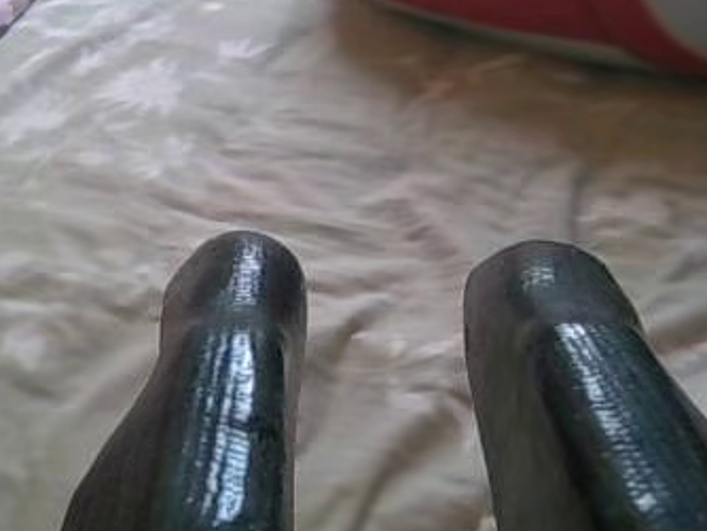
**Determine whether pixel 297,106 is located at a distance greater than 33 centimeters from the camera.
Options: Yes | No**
Yes

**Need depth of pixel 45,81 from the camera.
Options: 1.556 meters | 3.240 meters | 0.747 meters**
0.747 meters

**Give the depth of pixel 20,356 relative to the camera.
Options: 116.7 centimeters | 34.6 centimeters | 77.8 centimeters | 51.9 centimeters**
51.9 centimeters

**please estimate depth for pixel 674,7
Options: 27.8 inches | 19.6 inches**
27.8 inches

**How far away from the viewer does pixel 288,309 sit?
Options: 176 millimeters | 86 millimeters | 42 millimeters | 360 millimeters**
86 millimeters

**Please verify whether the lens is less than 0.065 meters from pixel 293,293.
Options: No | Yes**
No

